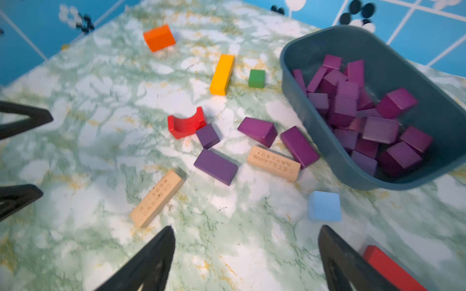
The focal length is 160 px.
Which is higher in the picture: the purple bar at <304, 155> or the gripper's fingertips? the purple bar at <304, 155>
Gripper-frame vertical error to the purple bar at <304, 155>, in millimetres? down by 34 millimeters
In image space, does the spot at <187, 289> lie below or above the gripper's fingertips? below
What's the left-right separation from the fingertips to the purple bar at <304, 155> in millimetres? right by 90 millimeters
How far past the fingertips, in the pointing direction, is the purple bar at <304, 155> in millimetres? 143 millimeters
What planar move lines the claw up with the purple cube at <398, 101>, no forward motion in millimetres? right by 219 millimeters, up by 34 millimeters
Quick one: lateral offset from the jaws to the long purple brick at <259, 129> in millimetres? right by 26 millimeters
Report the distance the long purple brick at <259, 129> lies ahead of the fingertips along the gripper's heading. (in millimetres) 174 millimeters
